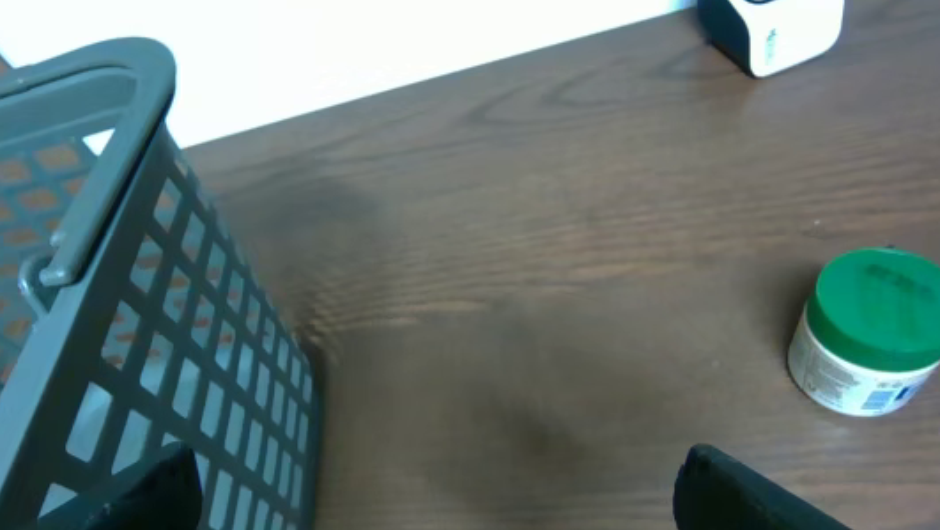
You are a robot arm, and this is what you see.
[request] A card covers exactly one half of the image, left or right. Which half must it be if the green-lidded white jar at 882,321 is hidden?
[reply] right
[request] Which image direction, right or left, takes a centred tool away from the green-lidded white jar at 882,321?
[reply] left
